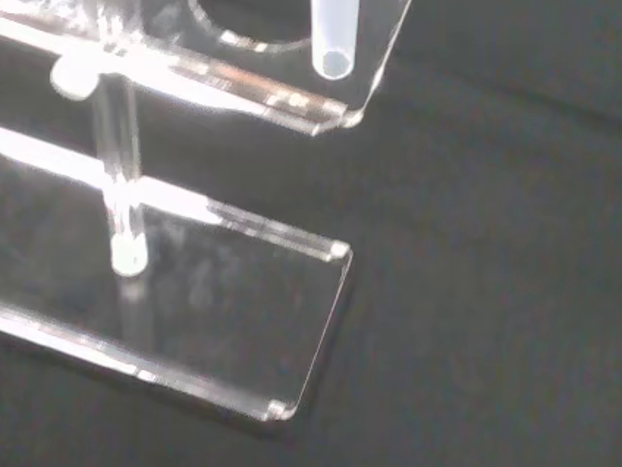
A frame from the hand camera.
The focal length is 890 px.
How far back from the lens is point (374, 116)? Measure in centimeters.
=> 51.2 cm
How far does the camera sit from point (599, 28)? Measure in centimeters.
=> 57.8 cm
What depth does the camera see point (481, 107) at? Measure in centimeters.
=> 52.6 cm
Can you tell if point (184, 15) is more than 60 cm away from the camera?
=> No
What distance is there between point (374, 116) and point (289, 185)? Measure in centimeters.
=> 7.3 cm
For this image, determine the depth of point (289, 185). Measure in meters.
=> 0.477 m
